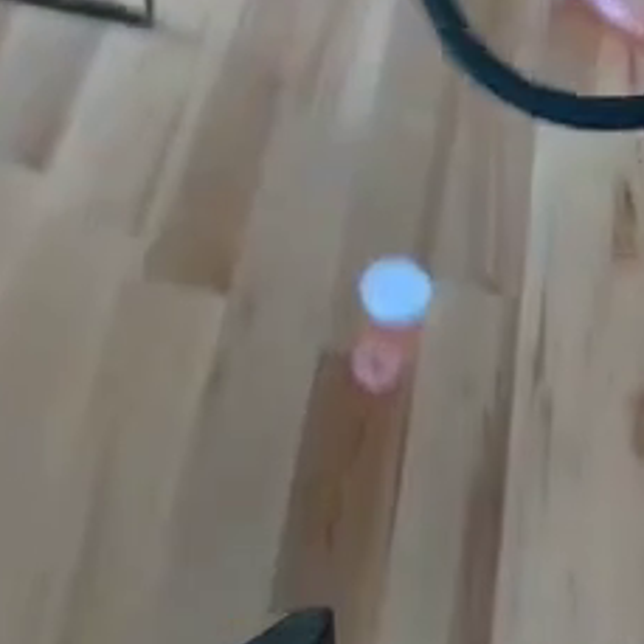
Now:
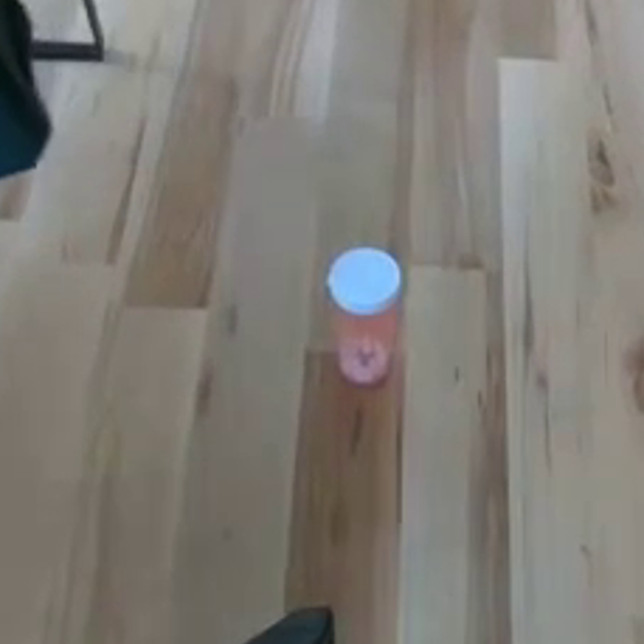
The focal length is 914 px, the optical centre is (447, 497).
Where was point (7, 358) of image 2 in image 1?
[18, 311]
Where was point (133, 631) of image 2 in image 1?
[114, 604]
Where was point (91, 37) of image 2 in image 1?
[142, 3]
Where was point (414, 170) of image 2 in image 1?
[447, 187]
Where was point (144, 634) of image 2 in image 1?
[125, 609]
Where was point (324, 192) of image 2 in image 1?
[356, 195]
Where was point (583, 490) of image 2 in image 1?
[574, 525]
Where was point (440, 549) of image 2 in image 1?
[429, 564]
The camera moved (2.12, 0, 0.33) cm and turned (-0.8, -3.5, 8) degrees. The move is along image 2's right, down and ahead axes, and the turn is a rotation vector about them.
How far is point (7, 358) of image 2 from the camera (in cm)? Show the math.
Match in image 1: (18, 311)
Lens distortion: small
With the camera's turn undone = (18, 311) rotated by (0.8, 3.5, -8) degrees = (61, 359)
Parallax in x = 61 - 7 = 54 px
Pixels from centre = 61 - 447 = -386 px
Depth = (focal length × move right - pixels from centre × move ahead) / parallax = (914 × 2.12 - (-386) × 0.33) / 54 = (1937.68 - (-127.38)) / 54 = 2065.06 / 54 = 38.2 cm
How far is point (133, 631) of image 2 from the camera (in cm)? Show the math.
Match in image 1: (114, 604)
Lens distortion: small
With the camera's turn undone = (114, 604) rotated by (0.8, 3.5, -8) degrees = (193, 630)
Parallax in x = 193 - 133 = 60 px
Pixels from centre = 193 - 447 = -254 px
Depth = (focal length × move right - pixels from centre × move ahead) / parallax = (914 × 2.12 - (-254) × 0.33) / 60 = (1937.68 - (-83.82)) / 60 = 2021.5 / 60 = 33.7 cm
